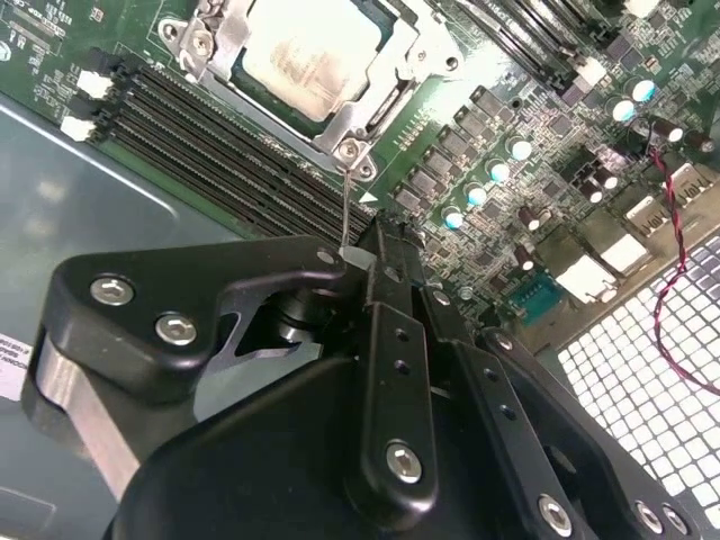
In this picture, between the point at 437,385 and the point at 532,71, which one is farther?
the point at 532,71

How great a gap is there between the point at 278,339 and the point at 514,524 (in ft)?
0.208

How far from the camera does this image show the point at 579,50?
16.1cm

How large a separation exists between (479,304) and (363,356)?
16.6 centimetres

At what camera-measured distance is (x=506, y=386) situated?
0.301ft

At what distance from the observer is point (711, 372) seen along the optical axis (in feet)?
0.487

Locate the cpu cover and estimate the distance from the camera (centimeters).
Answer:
(372, 107), 17.8 centimeters

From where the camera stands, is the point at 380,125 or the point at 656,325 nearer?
the point at 656,325

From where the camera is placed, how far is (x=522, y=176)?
0.199 m

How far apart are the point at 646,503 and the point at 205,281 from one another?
0.294ft

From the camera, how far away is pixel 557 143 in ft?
0.627

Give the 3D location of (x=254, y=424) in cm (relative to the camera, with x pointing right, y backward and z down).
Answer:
(-1.5, -6.5, 2.3)

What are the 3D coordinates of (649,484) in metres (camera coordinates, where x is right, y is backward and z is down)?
(0.056, -0.085, 0.042)

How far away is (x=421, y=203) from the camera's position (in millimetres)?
205

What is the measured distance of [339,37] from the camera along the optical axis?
16.3cm

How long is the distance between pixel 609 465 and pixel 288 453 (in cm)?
6.3

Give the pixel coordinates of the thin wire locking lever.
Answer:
[345,207]

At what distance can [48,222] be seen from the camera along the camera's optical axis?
201mm

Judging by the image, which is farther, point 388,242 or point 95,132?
point 95,132
